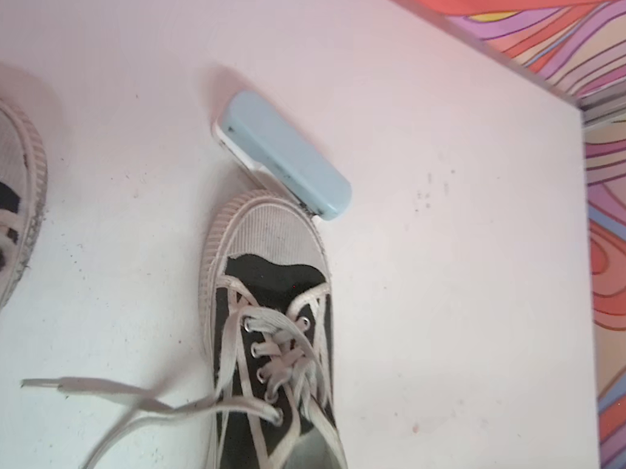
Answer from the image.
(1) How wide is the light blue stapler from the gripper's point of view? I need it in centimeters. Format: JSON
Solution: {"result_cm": 3.6}
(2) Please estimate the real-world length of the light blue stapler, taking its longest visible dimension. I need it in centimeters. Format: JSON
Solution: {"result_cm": 10.3}
